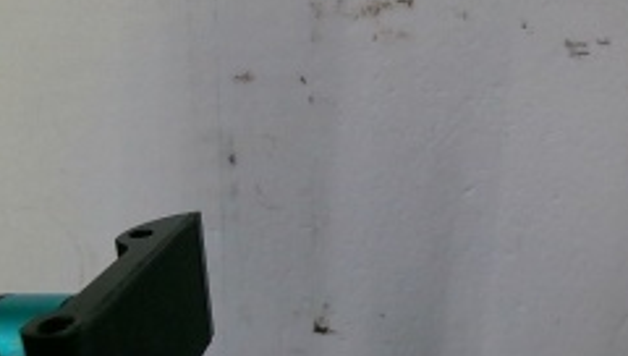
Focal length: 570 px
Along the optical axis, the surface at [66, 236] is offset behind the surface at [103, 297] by 17.0 cm.
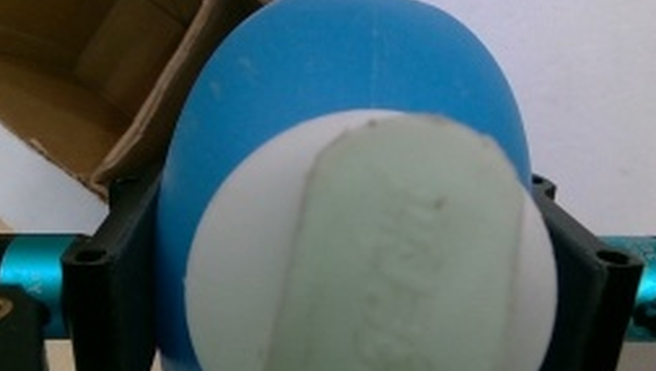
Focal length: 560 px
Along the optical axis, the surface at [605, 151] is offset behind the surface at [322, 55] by 29.2 cm.
